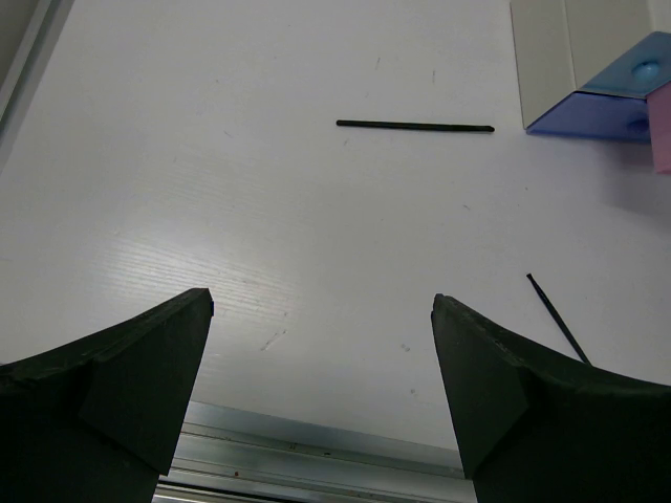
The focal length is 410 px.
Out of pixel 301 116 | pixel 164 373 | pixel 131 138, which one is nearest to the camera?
pixel 164 373

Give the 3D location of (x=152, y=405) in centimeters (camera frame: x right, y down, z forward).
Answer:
(-4.7, 3.8, 10.5)

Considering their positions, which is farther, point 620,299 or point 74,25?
point 620,299

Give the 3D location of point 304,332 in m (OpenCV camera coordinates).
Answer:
(-0.028, 0.071, 0.379)

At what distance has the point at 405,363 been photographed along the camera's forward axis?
390 millimetres

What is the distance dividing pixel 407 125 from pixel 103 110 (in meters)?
0.30

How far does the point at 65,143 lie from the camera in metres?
0.37

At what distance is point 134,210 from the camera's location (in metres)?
0.37

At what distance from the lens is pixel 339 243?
400mm

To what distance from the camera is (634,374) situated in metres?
0.43

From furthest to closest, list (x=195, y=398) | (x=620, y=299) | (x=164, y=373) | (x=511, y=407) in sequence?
1. (x=620, y=299)
2. (x=195, y=398)
3. (x=164, y=373)
4. (x=511, y=407)

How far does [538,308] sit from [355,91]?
0.973 ft

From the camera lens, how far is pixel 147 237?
14.51 inches

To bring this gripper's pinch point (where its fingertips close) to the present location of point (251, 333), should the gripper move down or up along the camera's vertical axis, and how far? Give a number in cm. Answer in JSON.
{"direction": "down", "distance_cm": 5.4}

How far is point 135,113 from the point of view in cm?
38.7

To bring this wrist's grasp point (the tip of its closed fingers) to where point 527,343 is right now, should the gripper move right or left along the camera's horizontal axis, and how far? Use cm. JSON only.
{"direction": "right", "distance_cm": 5.2}

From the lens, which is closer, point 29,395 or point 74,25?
point 29,395

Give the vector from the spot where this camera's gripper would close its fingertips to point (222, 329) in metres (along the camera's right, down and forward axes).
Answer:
(-0.094, 0.049, 0.217)

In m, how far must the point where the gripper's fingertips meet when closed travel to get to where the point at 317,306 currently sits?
0.24

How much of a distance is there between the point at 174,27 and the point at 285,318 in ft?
1.02

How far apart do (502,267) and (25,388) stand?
1.399 ft

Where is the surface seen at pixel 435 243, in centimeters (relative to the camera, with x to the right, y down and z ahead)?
(10.1, -1.2, 41.8)

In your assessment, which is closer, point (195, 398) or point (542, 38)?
point (195, 398)

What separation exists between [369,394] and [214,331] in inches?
5.99

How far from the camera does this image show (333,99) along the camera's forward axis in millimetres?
427

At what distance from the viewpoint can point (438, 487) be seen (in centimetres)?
38.5

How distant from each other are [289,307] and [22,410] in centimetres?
32.0
